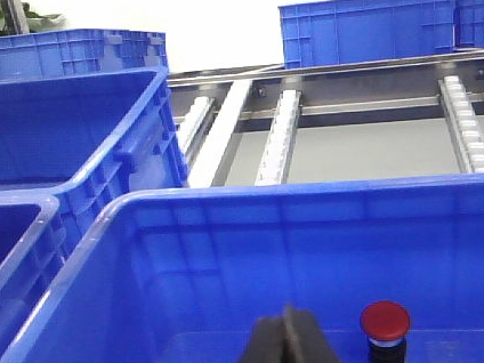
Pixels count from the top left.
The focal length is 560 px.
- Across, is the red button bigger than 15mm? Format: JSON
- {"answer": true}
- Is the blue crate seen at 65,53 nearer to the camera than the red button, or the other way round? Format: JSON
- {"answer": "red button"}
